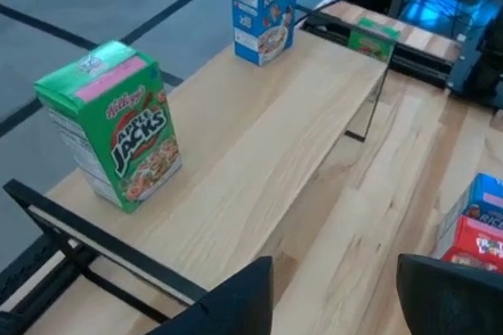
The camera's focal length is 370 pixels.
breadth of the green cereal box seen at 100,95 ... 8.1 cm
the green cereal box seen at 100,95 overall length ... 12.2 cm
